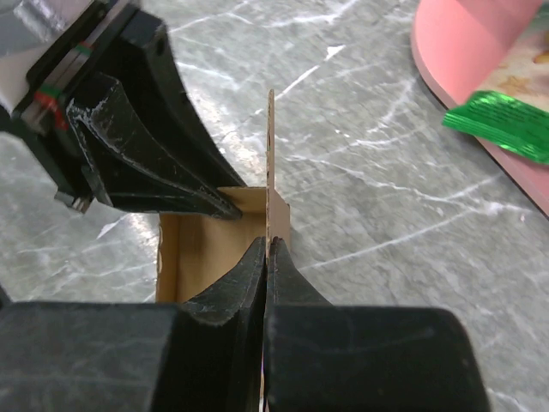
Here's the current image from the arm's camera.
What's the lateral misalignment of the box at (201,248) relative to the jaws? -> left by 0.070 metres
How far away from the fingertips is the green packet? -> roughly 0.256 metres
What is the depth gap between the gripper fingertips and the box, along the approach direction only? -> roughly 0.089 metres
